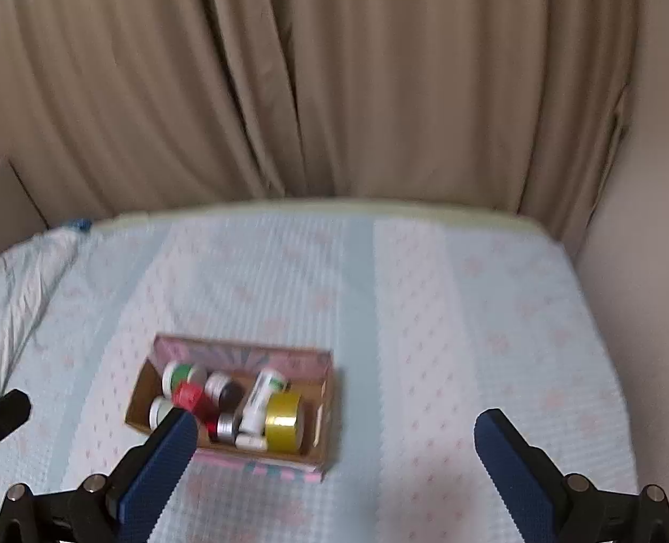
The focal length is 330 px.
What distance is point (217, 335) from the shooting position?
2.024 ft

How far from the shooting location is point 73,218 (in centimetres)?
94.7

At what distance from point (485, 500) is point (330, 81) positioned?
36.26 inches

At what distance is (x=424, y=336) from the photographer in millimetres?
594

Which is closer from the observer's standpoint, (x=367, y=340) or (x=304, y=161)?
(x=367, y=340)

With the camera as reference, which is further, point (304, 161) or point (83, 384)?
point (304, 161)

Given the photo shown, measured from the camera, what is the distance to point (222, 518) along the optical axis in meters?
0.370

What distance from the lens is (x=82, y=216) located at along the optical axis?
0.947 meters

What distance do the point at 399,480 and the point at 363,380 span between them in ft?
0.603

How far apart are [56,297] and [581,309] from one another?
1428 mm

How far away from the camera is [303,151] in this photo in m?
0.895

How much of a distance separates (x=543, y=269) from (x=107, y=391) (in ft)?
3.425

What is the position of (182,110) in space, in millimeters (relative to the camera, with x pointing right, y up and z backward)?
(-402, 447, -740)

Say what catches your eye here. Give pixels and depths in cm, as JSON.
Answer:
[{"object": "dark-lidded jar", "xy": [224, 388], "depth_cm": 48.5}]

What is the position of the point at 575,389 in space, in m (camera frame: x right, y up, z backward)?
(0.470, -0.209, -0.478)

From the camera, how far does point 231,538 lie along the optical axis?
346 millimetres

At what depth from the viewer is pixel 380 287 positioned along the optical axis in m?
0.683
